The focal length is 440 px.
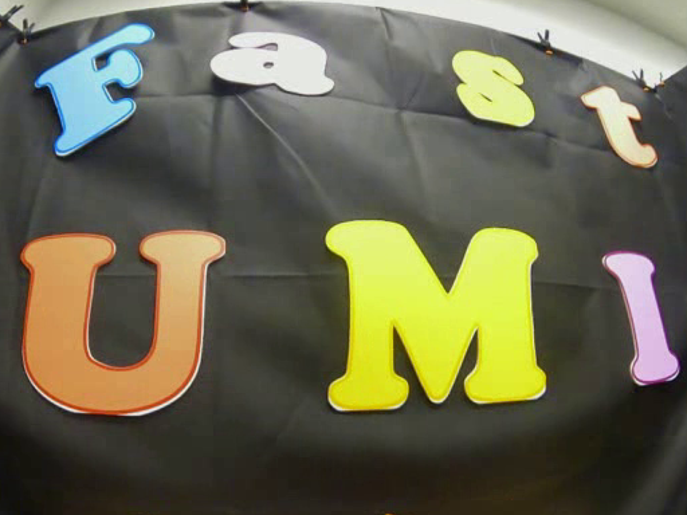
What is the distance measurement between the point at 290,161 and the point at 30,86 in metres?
0.589

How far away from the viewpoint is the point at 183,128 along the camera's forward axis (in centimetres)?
68.7

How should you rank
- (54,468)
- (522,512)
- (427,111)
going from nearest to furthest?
(54,468)
(522,512)
(427,111)

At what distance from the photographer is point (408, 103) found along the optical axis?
789 mm

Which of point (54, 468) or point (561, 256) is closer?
point (54, 468)

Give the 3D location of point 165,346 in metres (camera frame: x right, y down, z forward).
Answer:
(-0.247, 0.136, 0.549)

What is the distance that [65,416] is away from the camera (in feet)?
1.578

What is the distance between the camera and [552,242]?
717 mm

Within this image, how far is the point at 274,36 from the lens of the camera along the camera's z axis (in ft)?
2.609

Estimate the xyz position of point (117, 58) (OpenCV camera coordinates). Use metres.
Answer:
(-0.417, -0.493, 0.702)

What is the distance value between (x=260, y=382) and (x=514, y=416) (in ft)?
1.311

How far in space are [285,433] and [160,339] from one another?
23.3cm

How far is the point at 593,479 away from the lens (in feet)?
2.000

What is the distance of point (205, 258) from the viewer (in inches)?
24.03

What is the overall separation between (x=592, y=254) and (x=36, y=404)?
0.994 metres

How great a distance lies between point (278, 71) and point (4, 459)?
914 millimetres

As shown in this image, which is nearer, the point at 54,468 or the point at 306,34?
the point at 54,468

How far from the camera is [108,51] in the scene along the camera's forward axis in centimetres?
71.0

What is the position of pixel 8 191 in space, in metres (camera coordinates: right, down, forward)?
(-0.570, -0.174, 0.587)

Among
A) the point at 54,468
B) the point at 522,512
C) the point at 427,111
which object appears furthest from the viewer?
the point at 427,111

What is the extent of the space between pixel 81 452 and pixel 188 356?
23.6 centimetres

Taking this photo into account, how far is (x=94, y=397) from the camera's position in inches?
19.73
